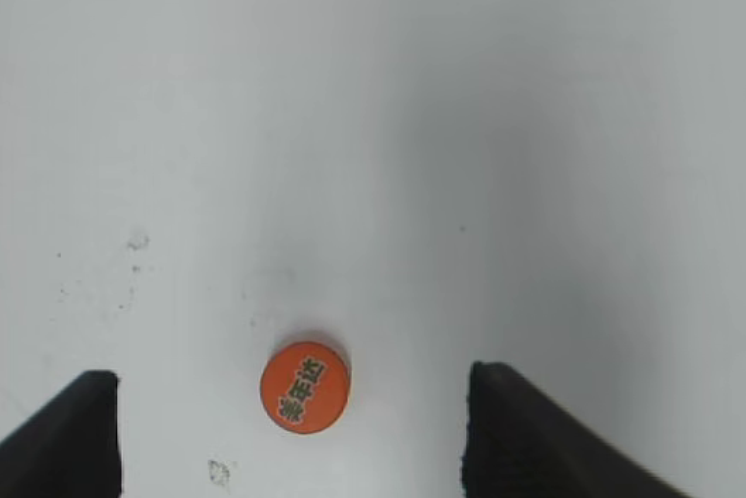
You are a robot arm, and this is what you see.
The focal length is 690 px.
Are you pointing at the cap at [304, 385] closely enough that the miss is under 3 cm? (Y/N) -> N
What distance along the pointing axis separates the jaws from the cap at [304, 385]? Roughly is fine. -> Something like 9 cm.
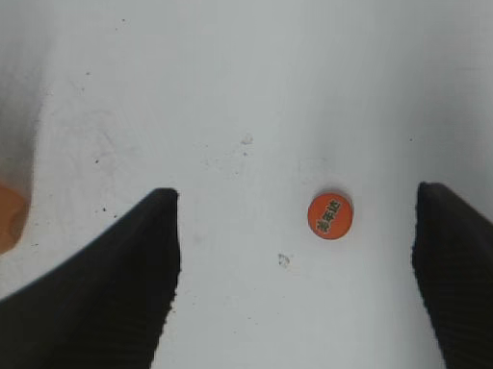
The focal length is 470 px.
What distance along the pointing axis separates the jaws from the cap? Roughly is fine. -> Something like 15 cm.
